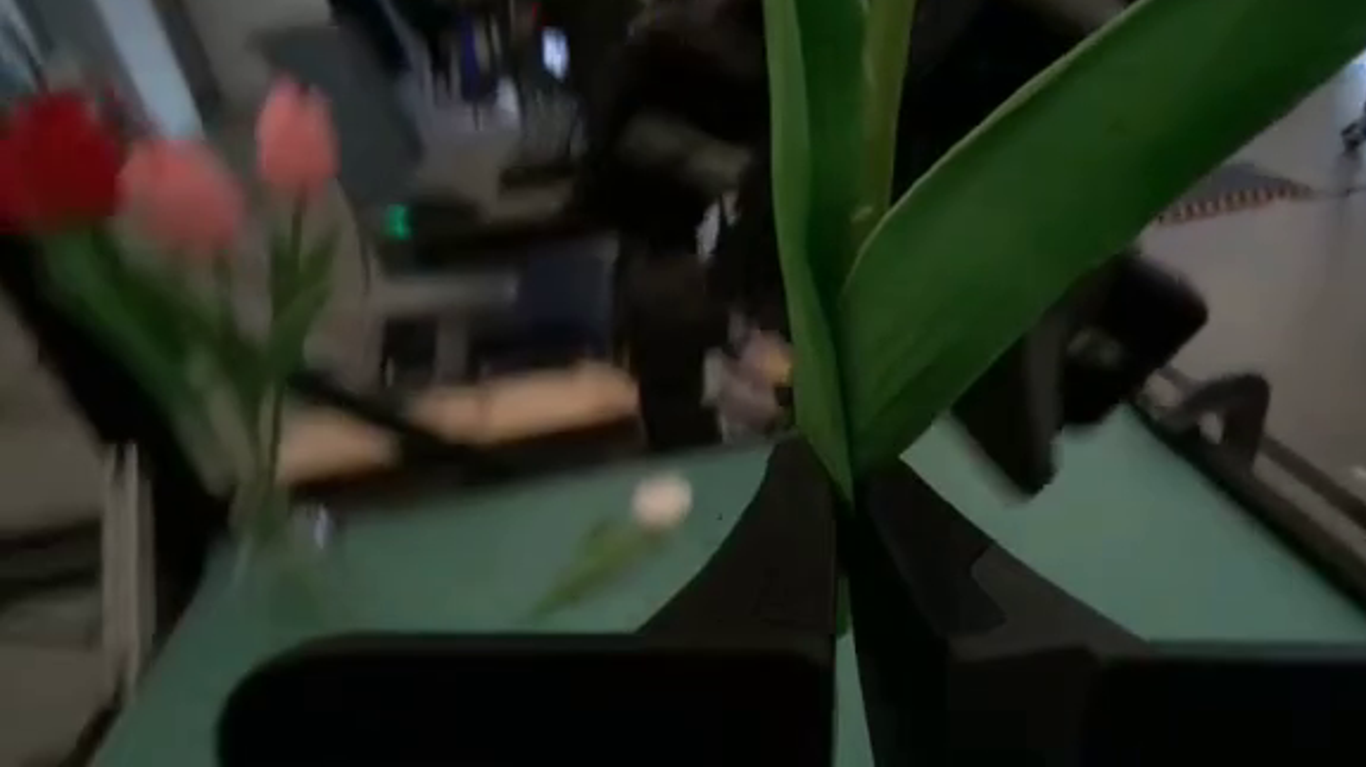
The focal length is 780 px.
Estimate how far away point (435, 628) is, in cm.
48.7
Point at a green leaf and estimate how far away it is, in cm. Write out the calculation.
Pixel: (1041, 195)
Edges: (1074, 52), (1184, 186)
Span in pixels = sqrt((1184 - 1074)^2 + (186 - 52)^2) = 173 px
Actual span: about 2.1 cm
Depth = focal length * actual span / span in pixels = 780 * 2.1 / 173 = 9.5 cm
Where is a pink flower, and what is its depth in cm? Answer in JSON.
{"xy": [298, 146], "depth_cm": 35.6}
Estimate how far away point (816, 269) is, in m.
0.104
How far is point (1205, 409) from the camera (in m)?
0.589
